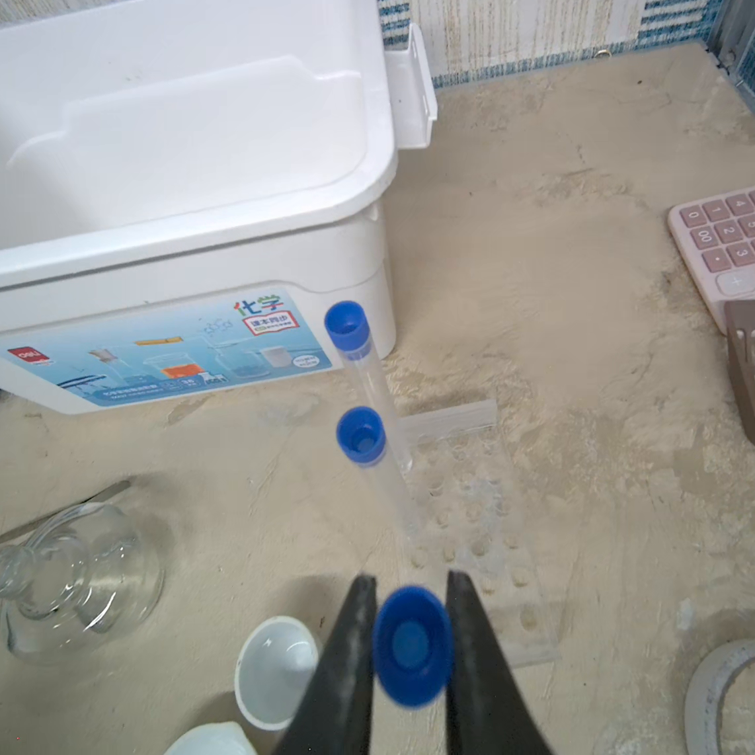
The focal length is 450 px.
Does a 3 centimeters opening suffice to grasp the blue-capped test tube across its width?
Yep
